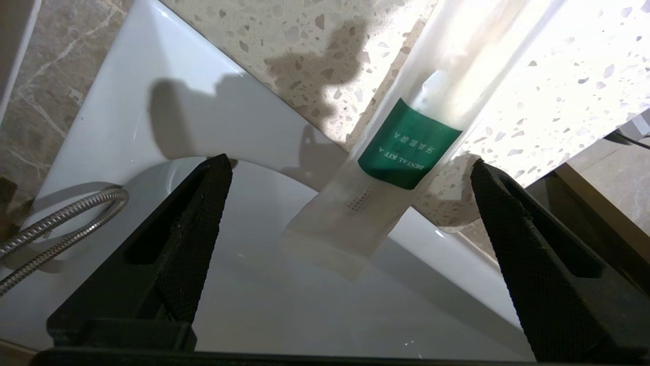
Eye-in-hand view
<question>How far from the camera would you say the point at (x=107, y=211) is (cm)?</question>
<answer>36.7</answer>
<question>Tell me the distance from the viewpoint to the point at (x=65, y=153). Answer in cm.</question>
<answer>31.9</answer>
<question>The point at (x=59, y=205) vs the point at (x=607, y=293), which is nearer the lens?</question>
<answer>point at (x=607, y=293)</answer>
